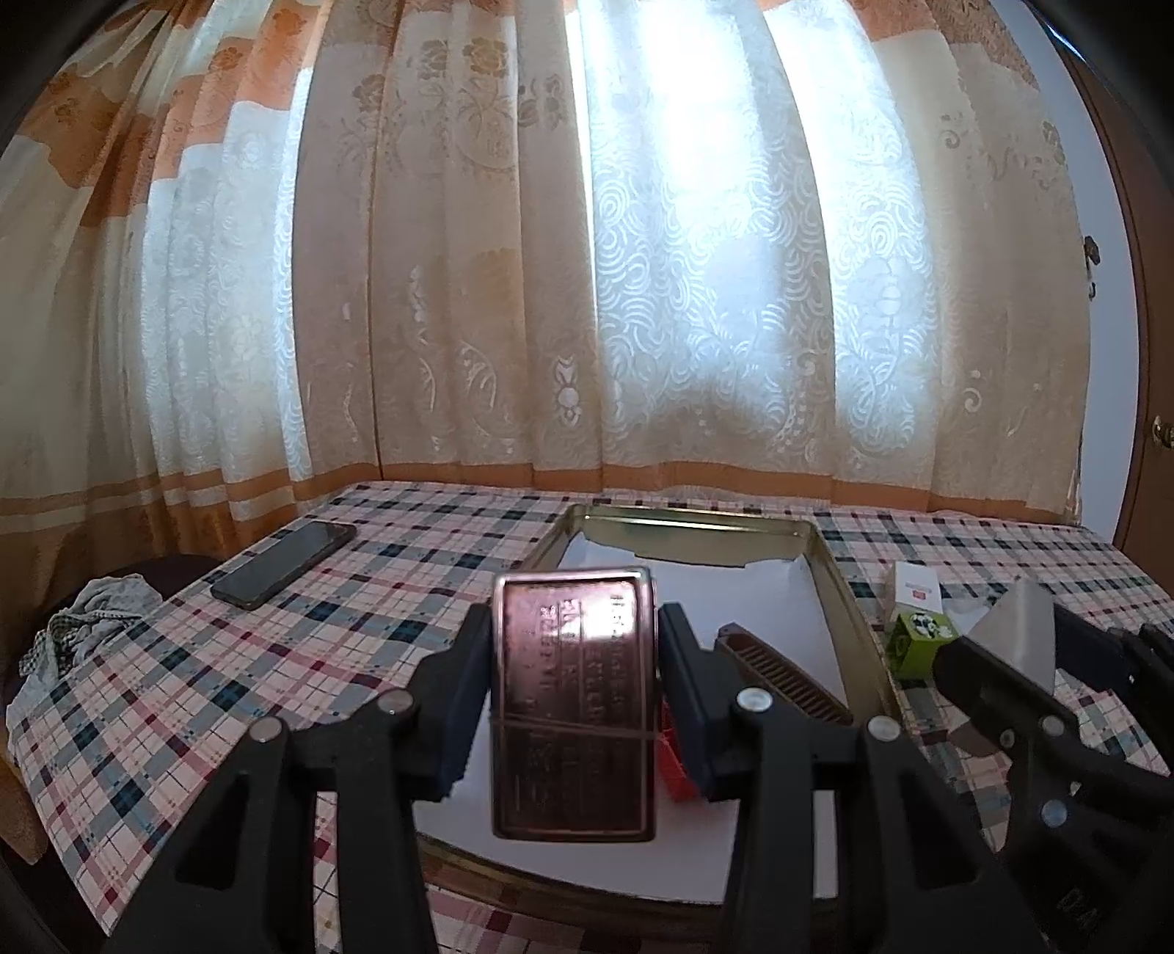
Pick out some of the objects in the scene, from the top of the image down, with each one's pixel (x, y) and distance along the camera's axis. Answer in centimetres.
metal tray: [698, 537], 35.3 cm
black smartphone: [249, 585], 31.4 cm
white box: [909, 585], 26.2 cm
green box: [916, 636], 20.2 cm
brown comb: [764, 667], 21.6 cm
white paper sheet: [687, 858], 13.0 cm

